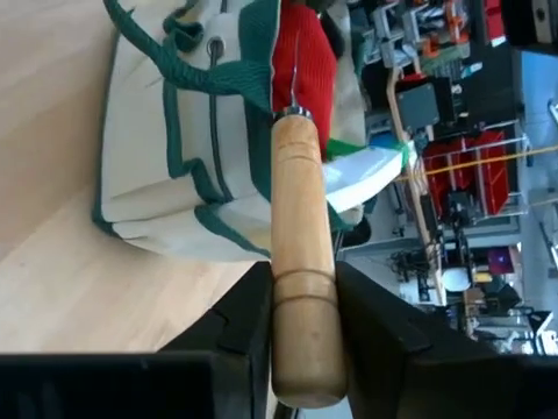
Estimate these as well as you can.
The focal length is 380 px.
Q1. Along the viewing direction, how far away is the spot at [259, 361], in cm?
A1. Its depth is about 6.9 centimetres.

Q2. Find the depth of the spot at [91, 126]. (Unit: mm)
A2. The spot at [91, 126] sits about 237 millimetres away.

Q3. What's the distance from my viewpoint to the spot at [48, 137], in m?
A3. Looks like 0.210 metres.

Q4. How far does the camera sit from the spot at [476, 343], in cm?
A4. Estimated at 6.2 centimetres.

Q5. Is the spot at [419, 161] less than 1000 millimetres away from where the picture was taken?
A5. Nope

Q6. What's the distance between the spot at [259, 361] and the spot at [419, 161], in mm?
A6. Around 2386 millimetres.

